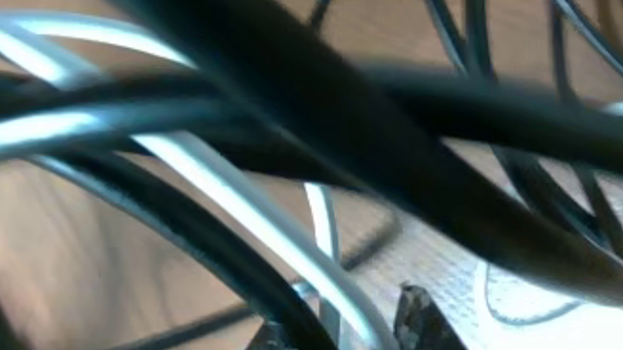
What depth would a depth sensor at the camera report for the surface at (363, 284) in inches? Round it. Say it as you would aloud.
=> ten inches
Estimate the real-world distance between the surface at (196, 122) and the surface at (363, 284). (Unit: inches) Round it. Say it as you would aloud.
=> eight inches
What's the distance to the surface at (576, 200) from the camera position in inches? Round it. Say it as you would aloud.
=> eight inches
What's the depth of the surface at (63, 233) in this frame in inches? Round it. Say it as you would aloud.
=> eighteen inches
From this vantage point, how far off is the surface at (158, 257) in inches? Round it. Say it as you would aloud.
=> fourteen inches
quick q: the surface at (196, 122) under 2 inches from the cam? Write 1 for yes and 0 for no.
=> 0
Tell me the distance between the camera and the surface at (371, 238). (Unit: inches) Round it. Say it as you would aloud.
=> ten inches
